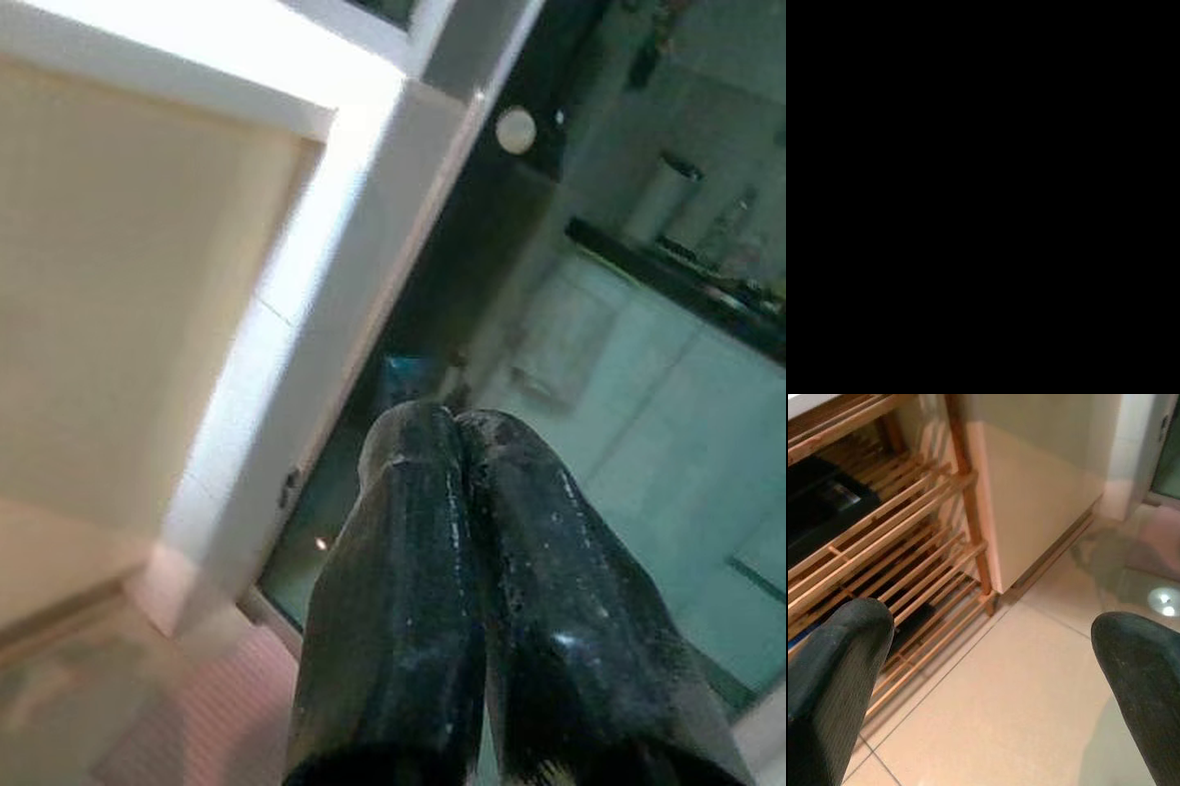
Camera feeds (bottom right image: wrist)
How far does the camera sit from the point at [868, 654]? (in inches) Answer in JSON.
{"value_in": 3.2}
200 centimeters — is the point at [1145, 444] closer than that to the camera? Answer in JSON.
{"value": true}
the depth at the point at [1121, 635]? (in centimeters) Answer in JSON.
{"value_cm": 8.6}
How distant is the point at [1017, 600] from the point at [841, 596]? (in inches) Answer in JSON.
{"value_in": 20.1}
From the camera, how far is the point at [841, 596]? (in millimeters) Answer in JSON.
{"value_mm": 604}
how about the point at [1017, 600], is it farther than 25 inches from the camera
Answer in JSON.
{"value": true}
